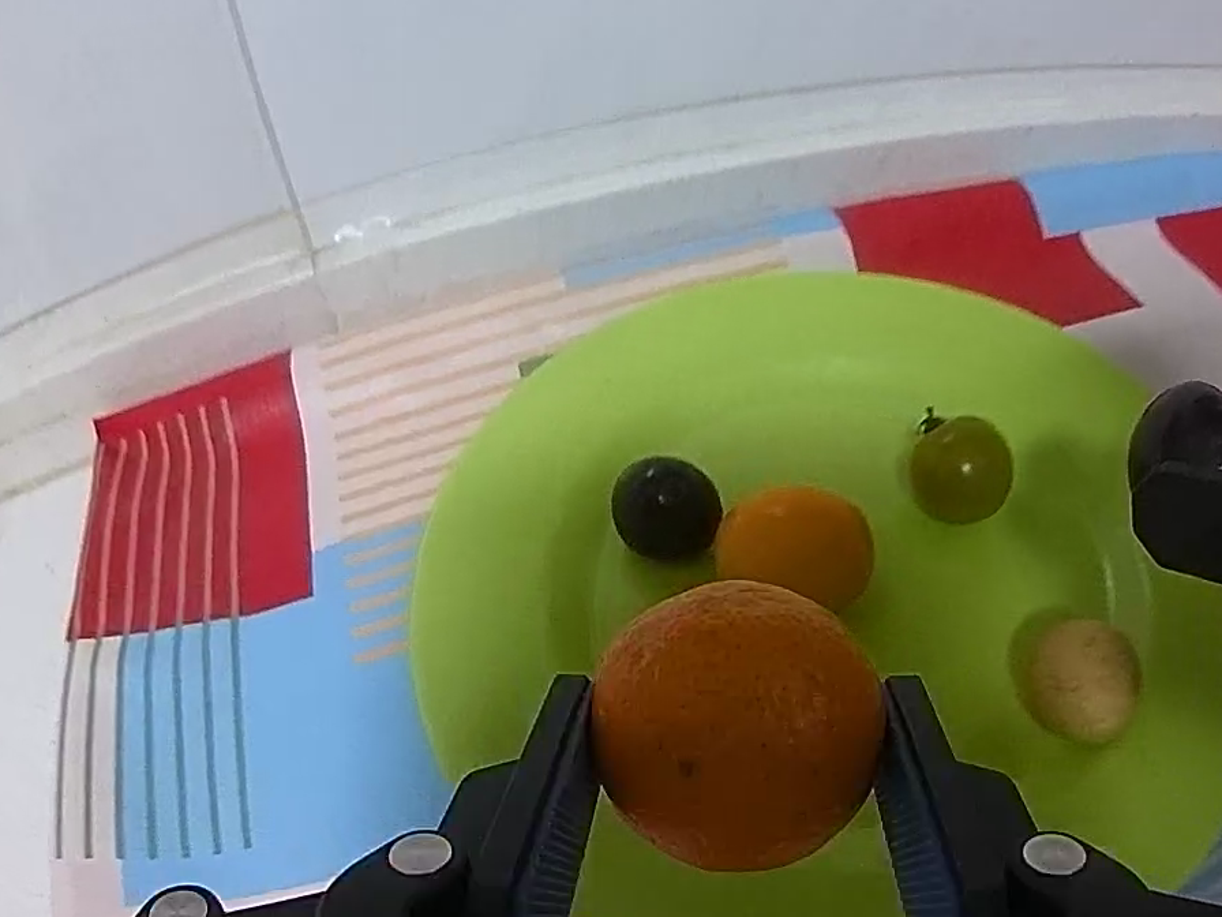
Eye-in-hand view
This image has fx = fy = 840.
- Measure the width of the brown fruit located at (733, 700) from the image.
- 3.7 cm
- If I'm looking through this camera, how far away is the brown fruit located at (733, 700)?
- 9.4 cm
- Give an estimate of the distance between the green plate located at (771, 380) and the brown fruit located at (733, 700).
- 16.8 cm
- From the camera, how far is the smaller orange located at (801, 539)?
- 18.8 cm
